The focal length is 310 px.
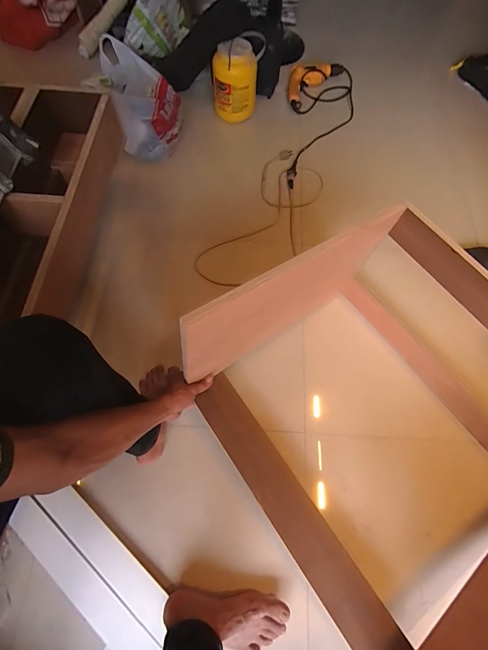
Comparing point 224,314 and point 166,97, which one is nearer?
point 224,314

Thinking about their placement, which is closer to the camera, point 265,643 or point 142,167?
point 265,643

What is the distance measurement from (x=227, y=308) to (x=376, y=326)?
1.936ft

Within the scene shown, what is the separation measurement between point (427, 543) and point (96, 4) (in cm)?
211.7

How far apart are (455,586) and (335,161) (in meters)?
1.288

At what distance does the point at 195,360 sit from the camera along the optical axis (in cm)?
61.3

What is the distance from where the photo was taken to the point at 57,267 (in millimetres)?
672

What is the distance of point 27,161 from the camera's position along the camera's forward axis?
720mm

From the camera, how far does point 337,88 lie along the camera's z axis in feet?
4.279

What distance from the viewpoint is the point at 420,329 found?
34.81 inches

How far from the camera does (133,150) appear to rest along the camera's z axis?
1.075 meters

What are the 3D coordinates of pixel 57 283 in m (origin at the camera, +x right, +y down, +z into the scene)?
(-0.406, -0.089, 0.685)

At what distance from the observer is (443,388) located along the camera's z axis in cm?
87.2

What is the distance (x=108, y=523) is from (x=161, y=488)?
132 mm

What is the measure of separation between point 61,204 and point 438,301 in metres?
0.960

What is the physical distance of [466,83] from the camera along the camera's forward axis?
132.4cm

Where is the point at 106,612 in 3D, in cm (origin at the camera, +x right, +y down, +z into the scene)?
(-28.5, 59.6, 62.7)

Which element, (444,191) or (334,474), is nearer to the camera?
(334,474)

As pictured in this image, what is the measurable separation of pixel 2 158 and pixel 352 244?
2.480 ft

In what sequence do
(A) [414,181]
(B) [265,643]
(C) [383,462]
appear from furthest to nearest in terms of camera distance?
(A) [414,181]
(C) [383,462]
(B) [265,643]

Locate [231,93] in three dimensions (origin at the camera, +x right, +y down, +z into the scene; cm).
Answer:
(-4.2, -81.0, 111.7)

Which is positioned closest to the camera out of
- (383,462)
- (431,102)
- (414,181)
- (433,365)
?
(383,462)

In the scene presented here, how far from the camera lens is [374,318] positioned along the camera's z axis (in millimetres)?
910
